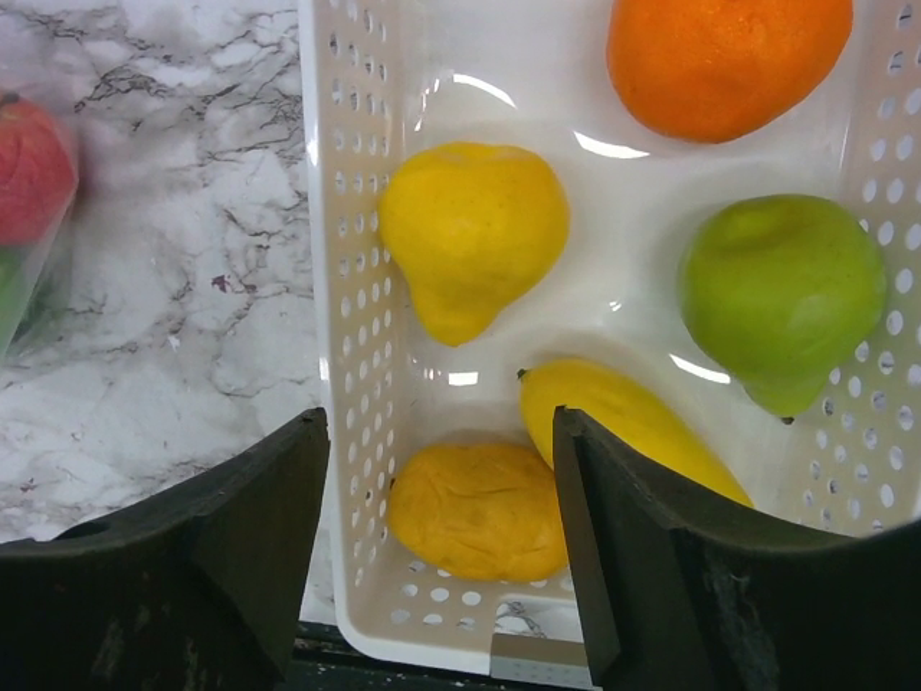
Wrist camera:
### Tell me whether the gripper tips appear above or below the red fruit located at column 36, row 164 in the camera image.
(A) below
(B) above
(A) below

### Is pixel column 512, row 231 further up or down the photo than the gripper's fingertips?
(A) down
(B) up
(B) up

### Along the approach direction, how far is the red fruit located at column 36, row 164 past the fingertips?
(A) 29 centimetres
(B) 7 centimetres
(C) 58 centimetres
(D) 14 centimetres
(D) 14 centimetres

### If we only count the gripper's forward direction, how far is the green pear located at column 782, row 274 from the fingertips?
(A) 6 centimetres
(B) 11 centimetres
(A) 6 centimetres

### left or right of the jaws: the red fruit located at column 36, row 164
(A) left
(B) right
(A) left

